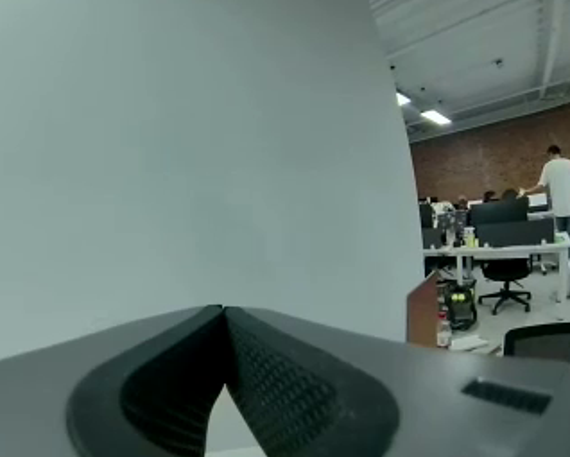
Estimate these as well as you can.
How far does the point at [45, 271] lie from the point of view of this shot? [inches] 14 inches
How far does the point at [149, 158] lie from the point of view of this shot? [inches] 19 inches
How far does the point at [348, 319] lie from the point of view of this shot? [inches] 38 inches
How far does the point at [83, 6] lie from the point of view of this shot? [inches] 13 inches
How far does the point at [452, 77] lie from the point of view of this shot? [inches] 129 inches
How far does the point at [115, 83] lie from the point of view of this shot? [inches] 16 inches
